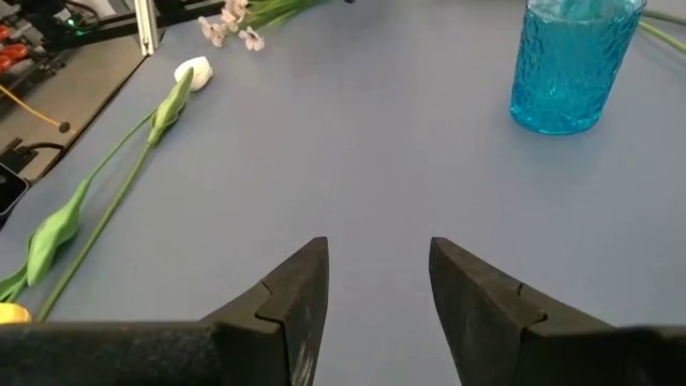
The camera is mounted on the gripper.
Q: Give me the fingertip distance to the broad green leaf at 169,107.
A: Roughly 0.350 m.
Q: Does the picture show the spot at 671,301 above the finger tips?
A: No.
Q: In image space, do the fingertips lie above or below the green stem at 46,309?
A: Above.
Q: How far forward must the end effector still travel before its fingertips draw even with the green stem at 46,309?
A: Roughly 0.103 m.
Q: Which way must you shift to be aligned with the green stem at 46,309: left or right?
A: Left.
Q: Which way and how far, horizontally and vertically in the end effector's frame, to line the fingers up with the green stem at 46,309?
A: Left 0.225 m / down 0.106 m.
